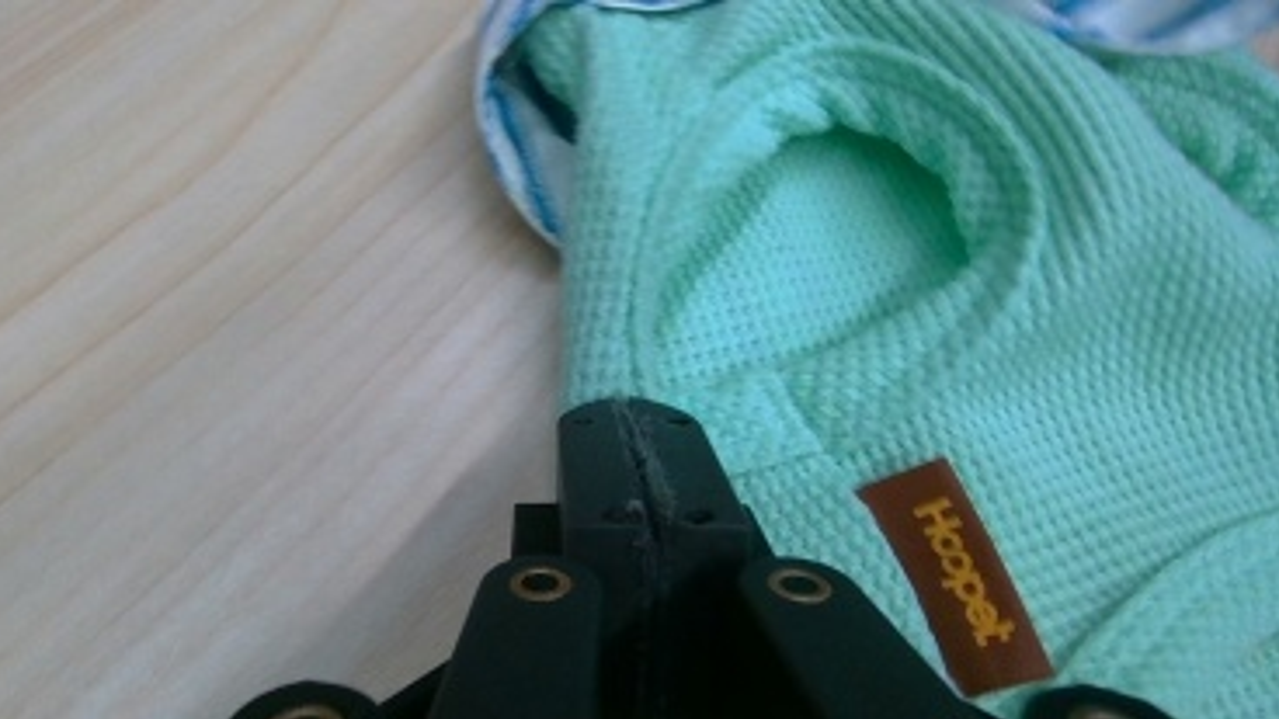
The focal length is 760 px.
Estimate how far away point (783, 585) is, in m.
0.071
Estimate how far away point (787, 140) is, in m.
0.133
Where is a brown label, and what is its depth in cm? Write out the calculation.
Pixel: (922, 508)
Edges: (903, 475), (1011, 685)
Apparent size = sqrt((1011 - 903)^2 + (685 - 475)^2) = 236 px
True size: about 2.9 cm
Depth = focal length * true size / apparent size = 760 * 2.9 / 236 = 9.3 cm
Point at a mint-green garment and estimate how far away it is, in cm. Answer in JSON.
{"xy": [922, 227], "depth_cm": 13.2}
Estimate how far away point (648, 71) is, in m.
0.126
